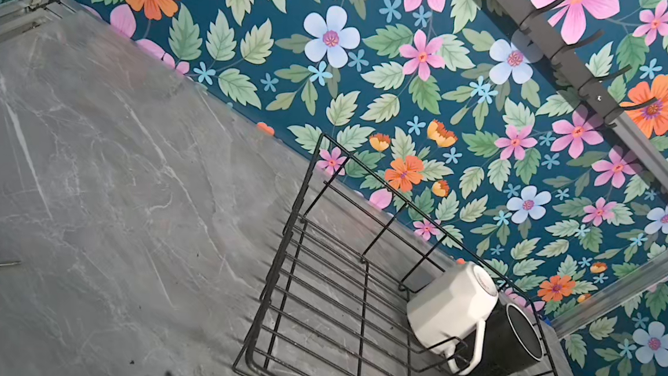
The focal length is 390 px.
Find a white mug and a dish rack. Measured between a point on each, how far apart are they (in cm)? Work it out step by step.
White mug: at (449, 309), depth ≈ 50.2 cm
Dish rack: at (342, 371), depth ≈ 43.7 cm
Offset in the image plane ≈ 14.1 cm
Depth offset = 50.2 - 43.7 = 6.5 cm
Straight-line distance = √(offset in the image plane² + depth offset²) = √(14.1² + 6.5²) = 15.5 cm
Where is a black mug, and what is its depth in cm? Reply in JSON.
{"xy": [511, 345], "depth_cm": 51.0}
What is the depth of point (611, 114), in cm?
64.7
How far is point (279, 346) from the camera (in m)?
0.418
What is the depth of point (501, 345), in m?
0.516
